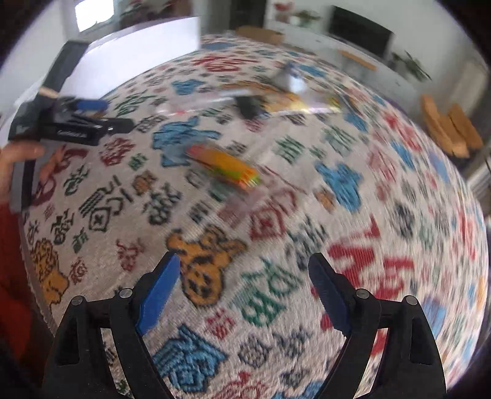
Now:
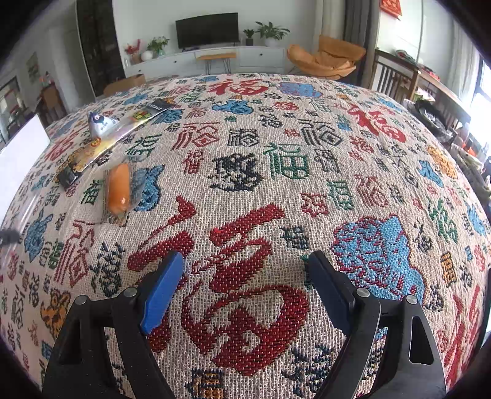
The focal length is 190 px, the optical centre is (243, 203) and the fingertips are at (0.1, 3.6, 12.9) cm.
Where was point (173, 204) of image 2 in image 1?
[368, 219]
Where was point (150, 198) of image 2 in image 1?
[352, 200]
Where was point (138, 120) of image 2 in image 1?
[332, 105]
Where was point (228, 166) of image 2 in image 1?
[400, 213]
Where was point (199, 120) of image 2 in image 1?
[383, 149]
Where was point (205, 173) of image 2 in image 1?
[388, 207]
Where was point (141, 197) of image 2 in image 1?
[344, 193]
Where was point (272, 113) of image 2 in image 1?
[424, 180]
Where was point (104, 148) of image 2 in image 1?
[298, 108]
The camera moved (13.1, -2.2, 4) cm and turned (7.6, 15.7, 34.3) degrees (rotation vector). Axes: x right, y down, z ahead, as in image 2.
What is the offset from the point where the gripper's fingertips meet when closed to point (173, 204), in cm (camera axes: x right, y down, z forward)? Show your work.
In image 1: (368, 219)
Lens distortion: too large to triangulate
Depth ~ 14.8 cm
Right of the camera ~ -5.7 cm
Down from the camera ~ 0.1 cm
Offset = (right, down, depth) - fingertips = (-5.7, 0.1, 14.8) - (0.1, 3.6, 12.9) = (-5.8, -3.5, 1.9) cm
Between the fingers? no
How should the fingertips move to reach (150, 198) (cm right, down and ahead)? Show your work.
In image 1: (352, 200)
Lens distortion: too large to triangulate
Depth ~ 15.3 cm
Right of the camera ~ -8.2 cm
Down from the camera ~ -0.5 cm
Offset = (right, down, depth) - fingertips = (-8.2, -0.5, 15.3) - (0.1, 3.6, 12.9) = (-8.3, -4.1, 2.4) cm
Between the fingers? no
